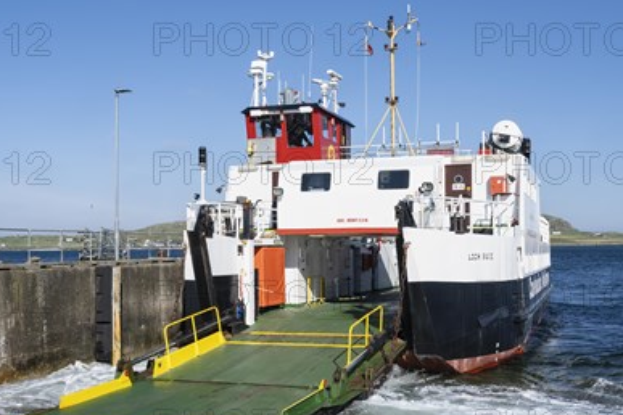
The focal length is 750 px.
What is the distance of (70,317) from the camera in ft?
55.2

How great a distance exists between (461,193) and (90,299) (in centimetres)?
910

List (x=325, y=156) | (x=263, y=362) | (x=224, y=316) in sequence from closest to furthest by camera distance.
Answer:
1. (x=263, y=362)
2. (x=224, y=316)
3. (x=325, y=156)

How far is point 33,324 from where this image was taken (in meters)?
15.7

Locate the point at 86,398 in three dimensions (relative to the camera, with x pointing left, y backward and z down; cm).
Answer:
(343, -1133, 290)

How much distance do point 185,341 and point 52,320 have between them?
398cm

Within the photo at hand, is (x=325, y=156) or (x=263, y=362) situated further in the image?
(x=325, y=156)

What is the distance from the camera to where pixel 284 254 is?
1832 cm

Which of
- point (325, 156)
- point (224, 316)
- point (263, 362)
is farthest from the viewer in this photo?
point (325, 156)

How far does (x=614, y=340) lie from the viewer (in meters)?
25.4

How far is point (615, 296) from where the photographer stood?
46.6m

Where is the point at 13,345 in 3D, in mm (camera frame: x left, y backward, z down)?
(6019, -15069, 2783)

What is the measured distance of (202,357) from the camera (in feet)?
44.8

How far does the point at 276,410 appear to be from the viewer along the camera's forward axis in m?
10.3

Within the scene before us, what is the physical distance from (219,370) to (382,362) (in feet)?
9.33

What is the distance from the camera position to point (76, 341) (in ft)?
55.7

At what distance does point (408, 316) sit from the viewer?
47.2 feet

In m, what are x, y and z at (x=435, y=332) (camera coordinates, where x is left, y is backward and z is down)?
(-2.38, -14.33, 2.40)

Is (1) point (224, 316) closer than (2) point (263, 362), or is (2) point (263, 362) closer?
(2) point (263, 362)

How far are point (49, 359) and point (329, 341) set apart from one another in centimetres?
629

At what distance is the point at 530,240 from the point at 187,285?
34.2ft

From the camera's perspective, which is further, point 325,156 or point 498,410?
point 325,156

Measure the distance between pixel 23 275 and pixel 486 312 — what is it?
9.64 m
